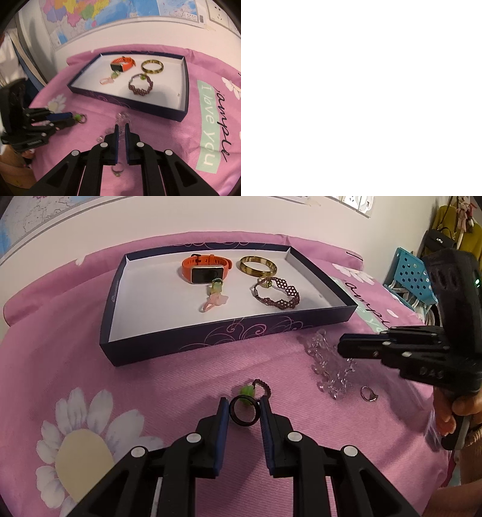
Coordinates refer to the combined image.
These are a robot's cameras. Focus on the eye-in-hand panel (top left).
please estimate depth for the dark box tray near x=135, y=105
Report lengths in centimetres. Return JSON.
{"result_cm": 15.1}
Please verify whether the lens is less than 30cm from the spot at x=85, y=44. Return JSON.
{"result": false}
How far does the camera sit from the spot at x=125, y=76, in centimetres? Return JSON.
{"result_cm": 22.9}
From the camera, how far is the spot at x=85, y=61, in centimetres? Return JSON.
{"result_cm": 39.1}
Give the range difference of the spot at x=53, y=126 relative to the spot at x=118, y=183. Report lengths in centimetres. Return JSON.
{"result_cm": 3.6}
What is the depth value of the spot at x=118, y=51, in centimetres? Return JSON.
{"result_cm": 27.9}
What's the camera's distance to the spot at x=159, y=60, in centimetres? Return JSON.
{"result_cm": 23.3}
